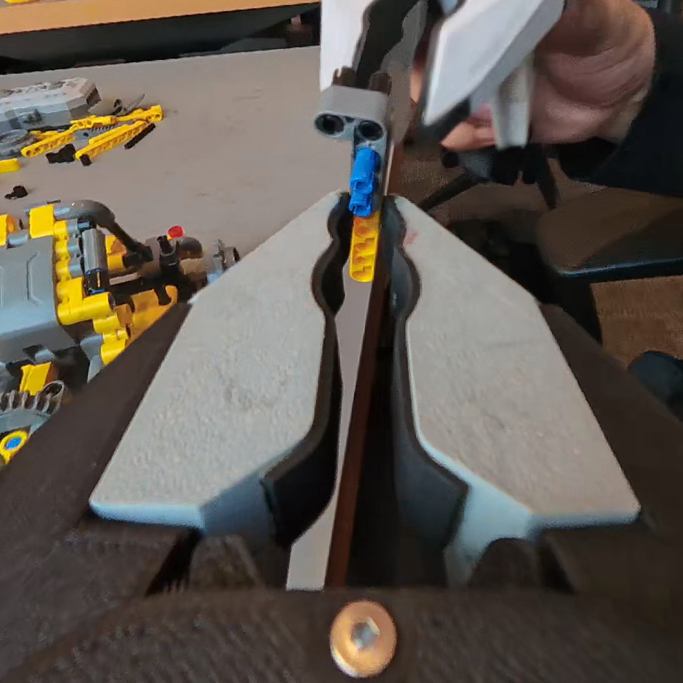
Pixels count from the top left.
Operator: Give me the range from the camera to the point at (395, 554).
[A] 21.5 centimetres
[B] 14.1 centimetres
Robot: A
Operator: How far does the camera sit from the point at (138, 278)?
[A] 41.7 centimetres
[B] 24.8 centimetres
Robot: B
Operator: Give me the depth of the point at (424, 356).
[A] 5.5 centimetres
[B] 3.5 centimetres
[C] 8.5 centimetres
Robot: C
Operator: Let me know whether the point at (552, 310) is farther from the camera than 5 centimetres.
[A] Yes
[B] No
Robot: A
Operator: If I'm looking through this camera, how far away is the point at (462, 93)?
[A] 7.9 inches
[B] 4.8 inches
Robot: B
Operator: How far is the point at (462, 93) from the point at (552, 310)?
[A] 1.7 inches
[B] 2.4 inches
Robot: B
